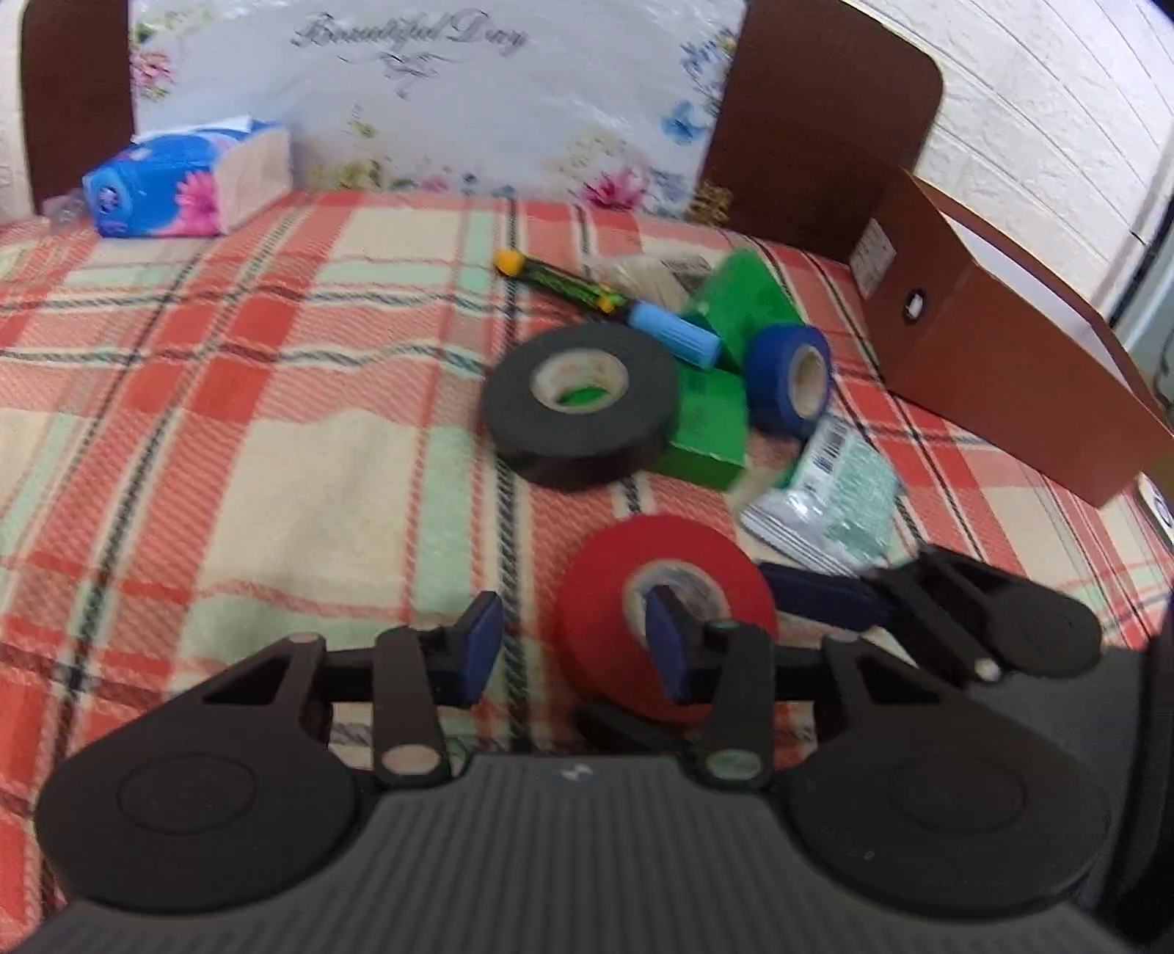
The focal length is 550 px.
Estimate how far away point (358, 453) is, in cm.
19.9
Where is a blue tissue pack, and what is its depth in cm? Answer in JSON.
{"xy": [197, 180], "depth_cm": 24.8}
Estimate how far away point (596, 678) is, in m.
0.138
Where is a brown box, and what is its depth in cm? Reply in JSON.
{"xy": [976, 332], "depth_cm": 25.7}
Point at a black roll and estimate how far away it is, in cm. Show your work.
Location: (556, 445)
Opposite edges: (492, 436), (676, 374)
Apparent size = sqrt((676 - 492)^2 + (436 - 374)^2) = 194 px
Real size: about 7.4 cm
Distance from the camera = focal length * real size / apparent size = 550 * 7.4 / 194 = 21.0 cm
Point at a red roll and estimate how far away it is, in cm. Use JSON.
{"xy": [637, 555], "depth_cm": 15.8}
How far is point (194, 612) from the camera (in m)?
0.144
